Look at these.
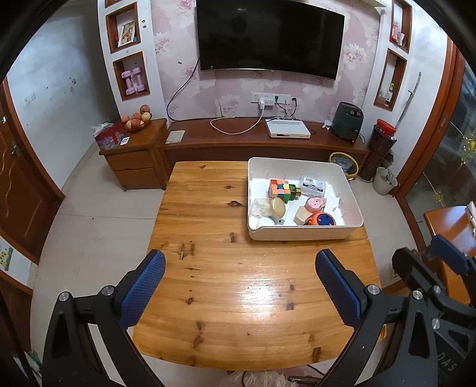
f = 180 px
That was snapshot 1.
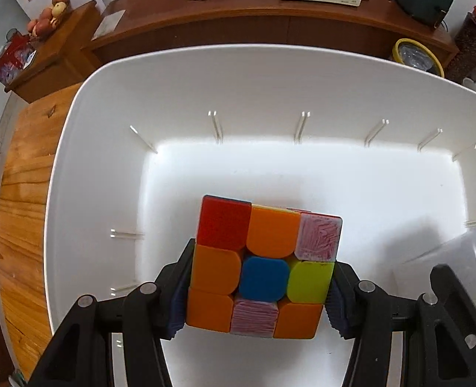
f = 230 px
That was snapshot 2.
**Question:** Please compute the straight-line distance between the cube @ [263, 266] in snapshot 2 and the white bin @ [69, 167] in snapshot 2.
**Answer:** ~0.10 m

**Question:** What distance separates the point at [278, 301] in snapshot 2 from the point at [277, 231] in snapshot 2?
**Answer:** ~0.03 m

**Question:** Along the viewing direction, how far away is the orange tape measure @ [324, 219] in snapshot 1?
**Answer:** ~0.46 m

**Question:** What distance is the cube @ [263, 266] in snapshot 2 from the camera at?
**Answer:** ~0.08 m

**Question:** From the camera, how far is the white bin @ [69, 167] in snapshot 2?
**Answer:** ~0.09 m

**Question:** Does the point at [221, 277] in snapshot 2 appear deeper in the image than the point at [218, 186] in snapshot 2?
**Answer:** nope

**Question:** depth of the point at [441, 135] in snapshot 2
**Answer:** ~0.13 m

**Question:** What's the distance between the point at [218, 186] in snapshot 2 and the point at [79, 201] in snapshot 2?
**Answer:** ~0.09 m

